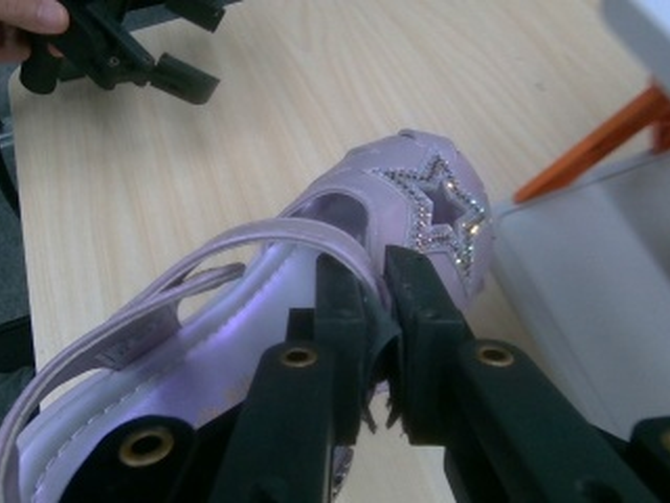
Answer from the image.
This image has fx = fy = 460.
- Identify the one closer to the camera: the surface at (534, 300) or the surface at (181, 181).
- The surface at (534, 300) is in front.
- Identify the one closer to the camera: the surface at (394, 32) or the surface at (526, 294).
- The surface at (526, 294) is in front.
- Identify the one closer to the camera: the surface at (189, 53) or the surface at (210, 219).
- The surface at (210, 219) is in front.
